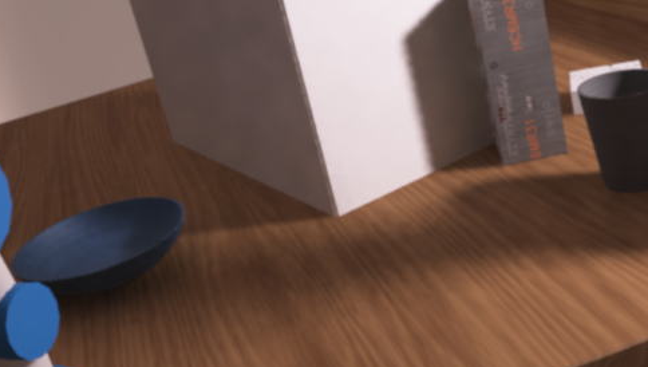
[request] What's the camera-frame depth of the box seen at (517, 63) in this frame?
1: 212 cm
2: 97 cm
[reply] 2
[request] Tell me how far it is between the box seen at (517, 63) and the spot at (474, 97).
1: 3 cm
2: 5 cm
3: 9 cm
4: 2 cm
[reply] 3
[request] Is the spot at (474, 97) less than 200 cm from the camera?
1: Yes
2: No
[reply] 1
